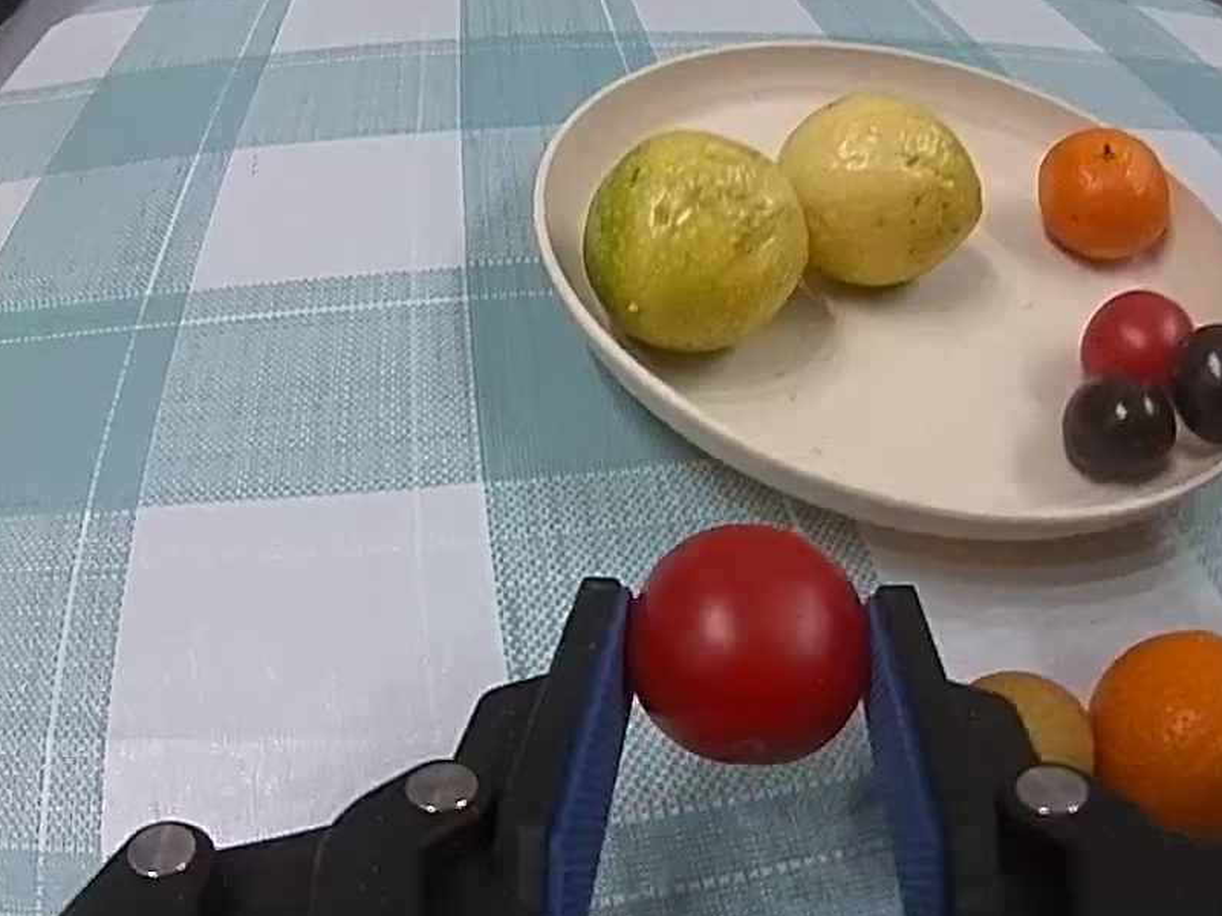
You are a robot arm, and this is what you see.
Operator: To place the small dark purple round fruit at pixel [1117, 424] at the large green-yellow bumpy fruit at pixel [692, 231], which direction across the image would it travel, left or right? Format: JSON
Robot: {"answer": "left"}
Operator: Seen from the wrist camera, is moving the small dark purple round fruit at pixel [1117, 424] toward the wide cream round plate at pixel [912, 410] a move to the right or to the left? Format: JSON
Robot: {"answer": "left"}
Operator: From this view, does the large green-yellow bumpy fruit at pixel [692, 231] appear narrower than 2.4cm? Format: JSON
Robot: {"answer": false}
Operator: Judging by the image, which way, down or up, should the wide cream round plate at pixel [912, 410] go to reach the large green-yellow bumpy fruit at pixel [692, 231]? Format: JSON
Robot: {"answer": "up"}
Operator: Up or down in the image: which way must the large green-yellow bumpy fruit at pixel [692, 231] move to reach the small dark purple round fruit at pixel [1117, 424]? Format: JSON
Robot: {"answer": "down"}
